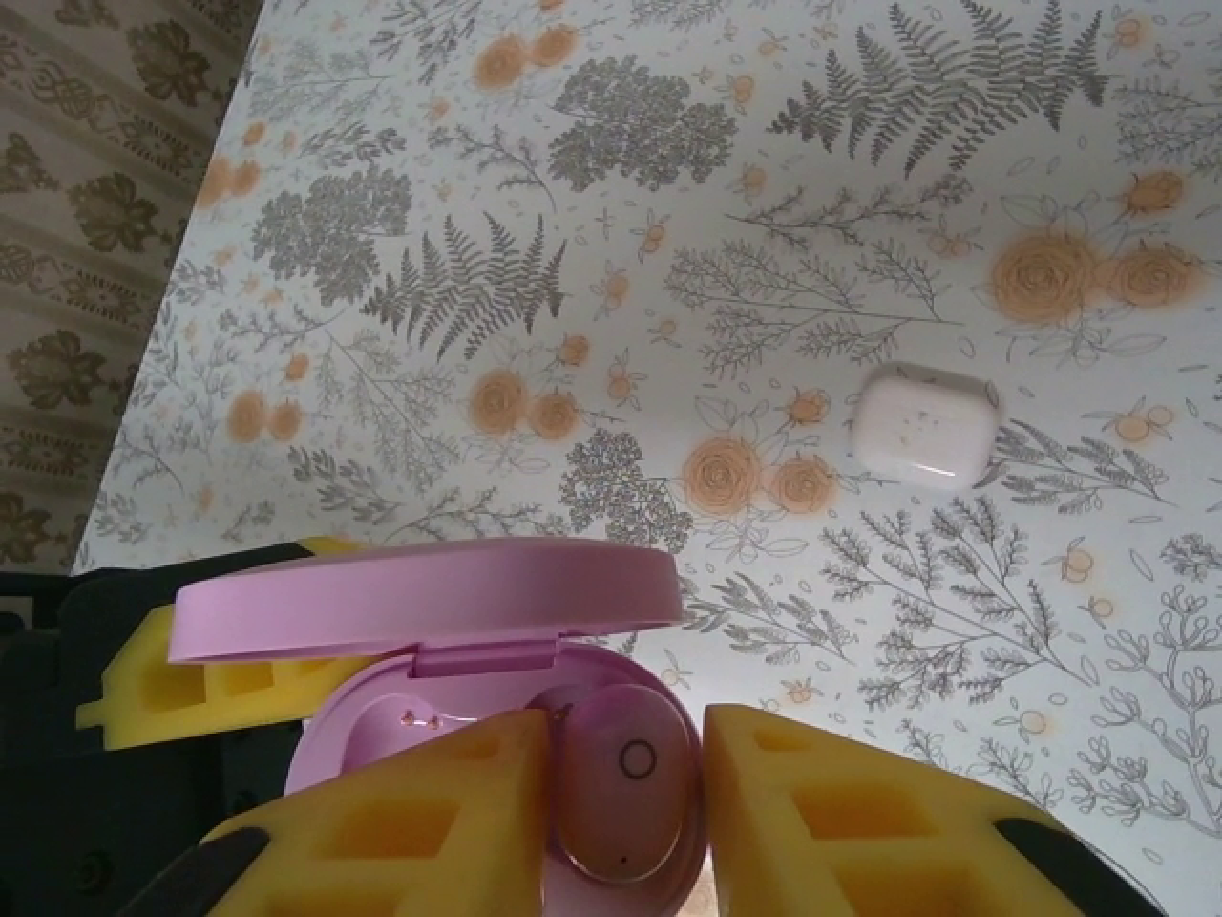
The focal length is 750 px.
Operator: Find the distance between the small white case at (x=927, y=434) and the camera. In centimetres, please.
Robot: 32.5 cm
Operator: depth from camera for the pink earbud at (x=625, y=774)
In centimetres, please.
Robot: 9.1 cm
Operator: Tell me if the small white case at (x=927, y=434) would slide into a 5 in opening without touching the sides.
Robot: yes
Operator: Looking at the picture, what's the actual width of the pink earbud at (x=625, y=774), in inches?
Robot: 0.7 in
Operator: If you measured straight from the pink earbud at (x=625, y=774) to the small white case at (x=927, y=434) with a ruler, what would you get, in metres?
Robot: 0.274 m
